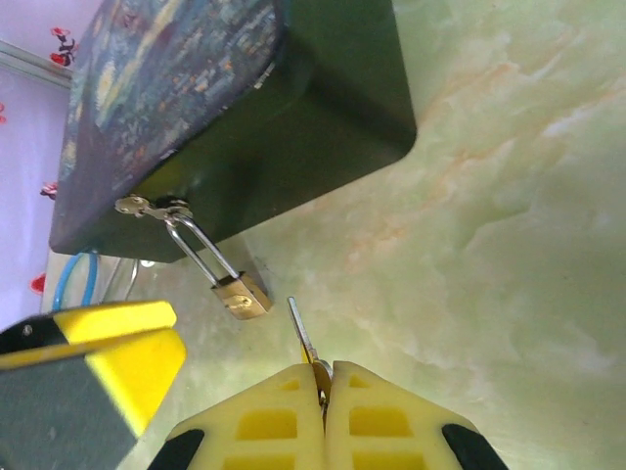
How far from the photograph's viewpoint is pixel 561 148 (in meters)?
0.13

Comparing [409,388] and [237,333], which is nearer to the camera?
[409,388]

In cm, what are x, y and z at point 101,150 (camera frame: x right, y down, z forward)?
(-12.3, -4.9, 21.7)

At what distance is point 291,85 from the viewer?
0.12 m

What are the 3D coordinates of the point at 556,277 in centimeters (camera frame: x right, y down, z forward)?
(8.1, 1.4, 12.7)

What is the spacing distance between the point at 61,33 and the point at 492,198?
809 millimetres

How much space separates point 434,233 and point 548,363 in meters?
0.06

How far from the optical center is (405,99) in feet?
0.56

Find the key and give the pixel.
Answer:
(303, 333)

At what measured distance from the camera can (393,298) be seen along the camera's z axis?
0.17 m

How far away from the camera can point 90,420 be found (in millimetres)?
125

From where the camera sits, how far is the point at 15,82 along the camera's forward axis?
700mm

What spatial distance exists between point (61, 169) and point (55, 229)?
0.156 ft

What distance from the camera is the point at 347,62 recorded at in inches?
5.36

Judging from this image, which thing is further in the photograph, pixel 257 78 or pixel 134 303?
pixel 134 303

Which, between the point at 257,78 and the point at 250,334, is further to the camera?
the point at 250,334

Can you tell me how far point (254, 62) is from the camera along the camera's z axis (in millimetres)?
118

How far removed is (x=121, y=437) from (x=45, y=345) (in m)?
0.10
